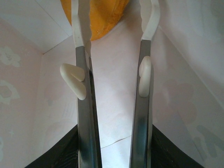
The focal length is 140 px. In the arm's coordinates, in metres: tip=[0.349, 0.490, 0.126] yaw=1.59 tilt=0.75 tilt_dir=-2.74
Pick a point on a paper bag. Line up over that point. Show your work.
Paper bag: pixel (181, 70)
Where the gripper would land: (114, 129)
Error right in the image ≈ 0.061 m
Error up in the image ≈ 0.067 m
Image right, in the arm's axes = (cos(yaw), sin(yaw)) = (cos(1.59), sin(1.59)) = (-0.019, 1.000)
Image up, in the arm's axes = (-sin(yaw), cos(yaw)) = (-1.000, -0.019)
Move = error right * image right + error up * image up = 0.061 * (-0.019, 1.000) + 0.067 * (-1.000, -0.019) = (-0.068, 0.060) m
Goal = tip + move = (0.349, 0.490) + (-0.068, 0.060) = (0.281, 0.550) m
Length of the move = sqrt((-0.068)^2 + 0.060^2) = 0.091 m
Lined up before moving (within 0.02 m)? 0.091 >= 0.02, so no
